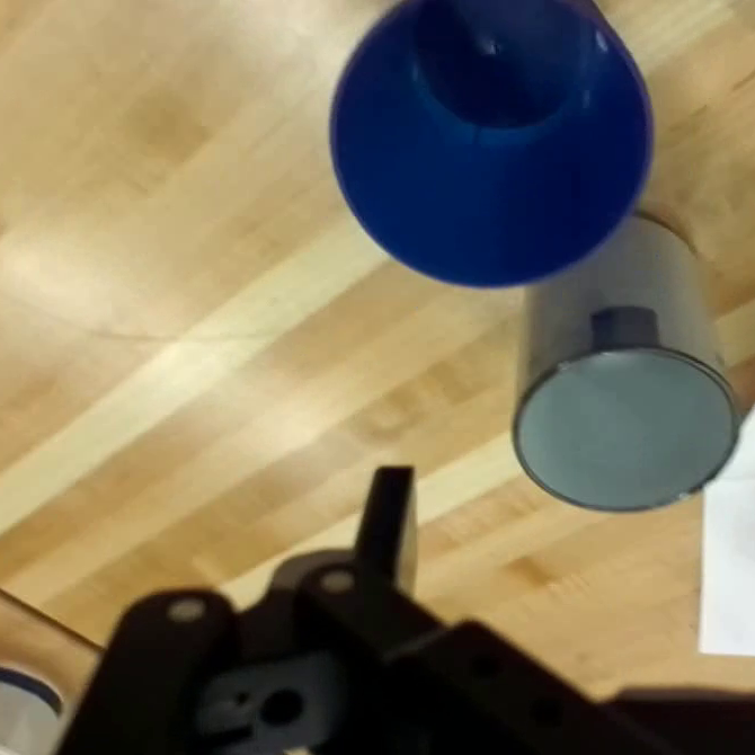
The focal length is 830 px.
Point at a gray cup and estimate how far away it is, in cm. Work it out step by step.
Position in the image: (628, 415)
Edge pixels: (518, 398), (717, 341)
Apparent span = sqrt((717 - 518)**2 + (398 - 341)**2) = 207 px
True span ~ 6.7 cm
Distance = focal length * true span / apparent span = 830 * 6.7 / 207 = 26.9 cm
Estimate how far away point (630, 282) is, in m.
0.28
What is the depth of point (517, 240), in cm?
24.7
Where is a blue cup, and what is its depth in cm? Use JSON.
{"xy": [493, 103], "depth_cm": 29.6}
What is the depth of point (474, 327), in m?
0.36
